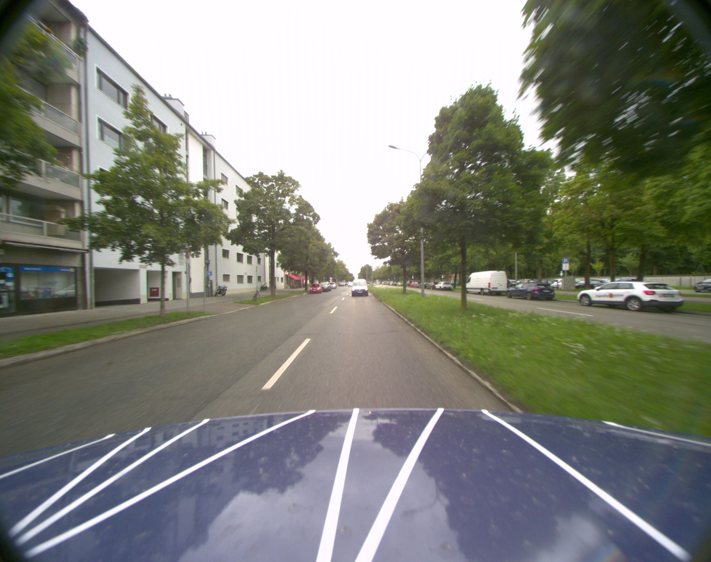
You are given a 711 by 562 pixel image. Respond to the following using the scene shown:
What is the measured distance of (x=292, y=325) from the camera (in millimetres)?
10013

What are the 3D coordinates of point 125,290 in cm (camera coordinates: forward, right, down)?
(1698, -1574, 44)

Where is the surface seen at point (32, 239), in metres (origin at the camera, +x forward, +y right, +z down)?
(11.04, -14.33, -1.97)

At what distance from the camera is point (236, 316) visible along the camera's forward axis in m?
13.3

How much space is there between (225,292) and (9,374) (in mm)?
22558

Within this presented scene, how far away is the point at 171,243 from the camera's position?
975cm

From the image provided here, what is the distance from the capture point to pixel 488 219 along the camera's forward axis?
762cm

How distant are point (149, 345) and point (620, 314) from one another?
1901 centimetres

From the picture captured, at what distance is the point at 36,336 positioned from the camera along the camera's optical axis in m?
7.98

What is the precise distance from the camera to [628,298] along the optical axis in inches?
498

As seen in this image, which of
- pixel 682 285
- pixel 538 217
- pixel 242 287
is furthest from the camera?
pixel 682 285

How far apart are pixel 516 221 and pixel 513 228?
0.37m

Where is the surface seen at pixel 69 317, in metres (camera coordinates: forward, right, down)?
(11.58, -13.31, 1.57)

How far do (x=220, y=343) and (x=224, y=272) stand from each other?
23935mm

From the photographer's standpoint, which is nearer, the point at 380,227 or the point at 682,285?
the point at 380,227

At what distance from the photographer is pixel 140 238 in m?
9.33

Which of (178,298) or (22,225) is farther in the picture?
(178,298)

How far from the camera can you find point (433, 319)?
28.3 feet

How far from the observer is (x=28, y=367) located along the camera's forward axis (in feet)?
18.1

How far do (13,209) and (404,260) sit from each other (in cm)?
2229

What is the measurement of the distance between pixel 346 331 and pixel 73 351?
23.9 feet

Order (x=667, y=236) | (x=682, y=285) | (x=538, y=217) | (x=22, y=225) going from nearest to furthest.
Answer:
(x=538, y=217) → (x=22, y=225) → (x=667, y=236) → (x=682, y=285)

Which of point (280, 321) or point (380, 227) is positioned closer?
point (280, 321)
